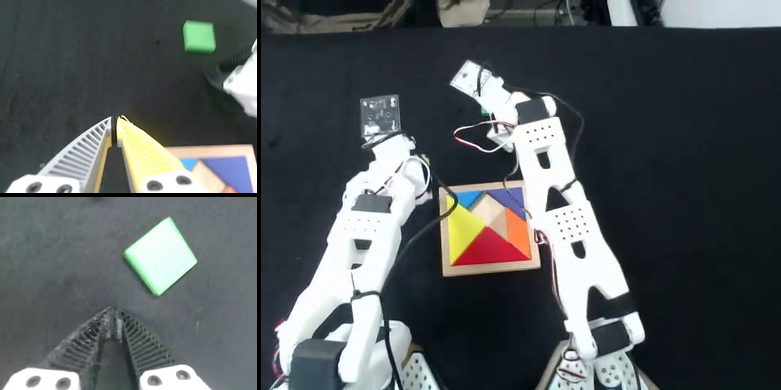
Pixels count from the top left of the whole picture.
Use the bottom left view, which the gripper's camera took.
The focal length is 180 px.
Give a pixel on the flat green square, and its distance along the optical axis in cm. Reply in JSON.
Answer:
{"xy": [161, 255], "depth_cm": 12.4}

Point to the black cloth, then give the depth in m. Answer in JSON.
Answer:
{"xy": [47, 249], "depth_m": 0.111}

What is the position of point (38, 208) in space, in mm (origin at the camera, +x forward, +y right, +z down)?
(106, -51, -48)

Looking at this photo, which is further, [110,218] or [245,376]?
[245,376]

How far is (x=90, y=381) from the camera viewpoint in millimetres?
88

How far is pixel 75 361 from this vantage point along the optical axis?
85 millimetres

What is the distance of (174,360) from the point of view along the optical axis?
0.284 feet

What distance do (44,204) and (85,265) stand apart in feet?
0.14

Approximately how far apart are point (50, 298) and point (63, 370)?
50 mm

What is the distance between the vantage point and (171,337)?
0.456 ft

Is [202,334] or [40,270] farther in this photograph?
[202,334]

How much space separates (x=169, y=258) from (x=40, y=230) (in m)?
0.08

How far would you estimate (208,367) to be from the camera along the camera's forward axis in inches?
5.91

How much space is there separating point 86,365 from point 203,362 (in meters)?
0.11

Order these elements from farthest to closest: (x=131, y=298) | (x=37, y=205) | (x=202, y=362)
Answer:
(x=202, y=362) → (x=131, y=298) → (x=37, y=205)

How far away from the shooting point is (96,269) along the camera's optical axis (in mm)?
119

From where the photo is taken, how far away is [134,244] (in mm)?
119

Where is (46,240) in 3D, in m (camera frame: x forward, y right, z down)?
(0.110, -0.048, -0.030)

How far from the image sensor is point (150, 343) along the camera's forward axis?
3.78 inches
